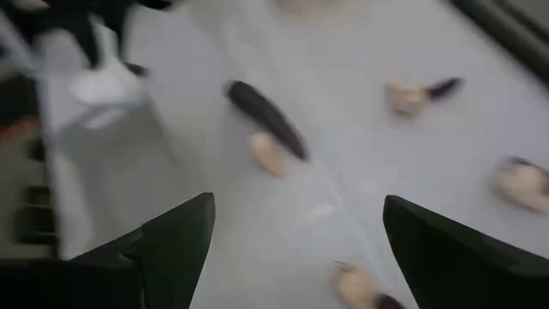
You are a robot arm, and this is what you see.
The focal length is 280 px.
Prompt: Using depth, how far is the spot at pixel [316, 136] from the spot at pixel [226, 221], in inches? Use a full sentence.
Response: A straight line from the spot at pixel [316, 136] to the spot at pixel [226, 221] would be 7.0 in long.

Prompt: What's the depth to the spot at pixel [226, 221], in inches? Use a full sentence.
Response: By my estimate, the spot at pixel [226, 221] is 15.0 in from the camera.

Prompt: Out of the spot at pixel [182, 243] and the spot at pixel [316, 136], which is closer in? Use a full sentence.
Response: Of the spot at pixel [182, 243] and the spot at pixel [316, 136], the one in front from the camera's view is the spot at pixel [182, 243].

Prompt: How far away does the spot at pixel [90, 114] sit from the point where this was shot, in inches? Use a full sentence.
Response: Seen from the camera, the spot at pixel [90, 114] lies at a depth of 14.7 in.

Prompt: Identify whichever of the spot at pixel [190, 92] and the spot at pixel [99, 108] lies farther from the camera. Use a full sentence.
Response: Of the spot at pixel [190, 92] and the spot at pixel [99, 108], the more distant from the viewpoint is the spot at pixel [190, 92].

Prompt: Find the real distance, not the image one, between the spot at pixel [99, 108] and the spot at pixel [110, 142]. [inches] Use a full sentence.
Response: distance from the spot at pixel [99, 108] to the spot at pixel [110, 142] is roughly 2.7 in

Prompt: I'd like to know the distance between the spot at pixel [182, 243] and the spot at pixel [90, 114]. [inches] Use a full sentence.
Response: The estimated distance from the spot at pixel [90, 114] to the spot at pixel [182, 243] is 15.0 in.

